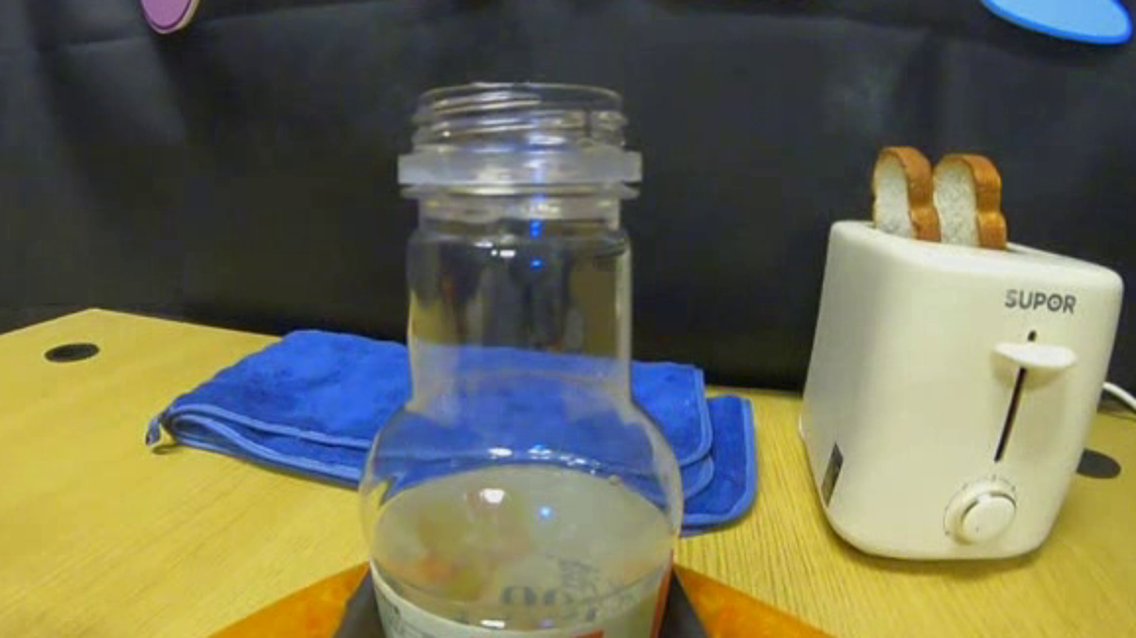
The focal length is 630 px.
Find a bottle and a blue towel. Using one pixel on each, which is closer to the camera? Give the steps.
Bottle: at (524, 491), depth ≈ 9.6 cm
Blue towel: at (298, 408), depth ≈ 37.4 cm
Comparison: 9.6 < 37.4
Closer to the camera: bottle
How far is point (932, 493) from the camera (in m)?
0.225
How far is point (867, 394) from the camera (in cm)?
25.2
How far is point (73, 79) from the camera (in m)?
0.546
